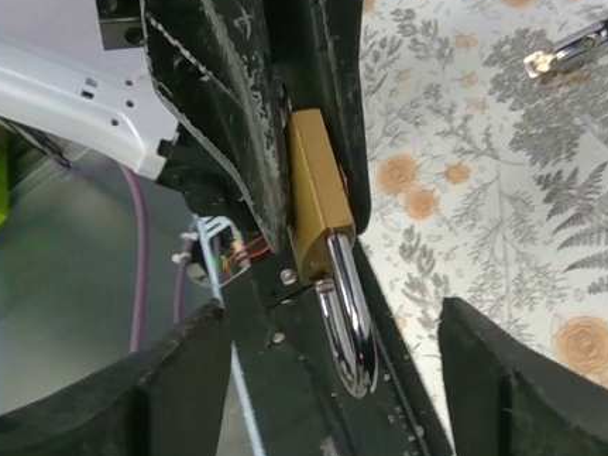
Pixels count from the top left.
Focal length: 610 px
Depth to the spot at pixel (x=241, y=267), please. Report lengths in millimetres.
It's about 582 mm away.
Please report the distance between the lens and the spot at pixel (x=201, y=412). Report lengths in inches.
4.6 in, roughly.
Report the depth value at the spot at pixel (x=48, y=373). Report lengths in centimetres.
It's 66.6 cm away.
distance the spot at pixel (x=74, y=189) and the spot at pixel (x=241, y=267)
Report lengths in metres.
Straight line: 0.318 m.
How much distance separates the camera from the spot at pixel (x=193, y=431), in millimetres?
It's about 111 mm away.
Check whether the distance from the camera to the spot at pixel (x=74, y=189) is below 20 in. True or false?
False
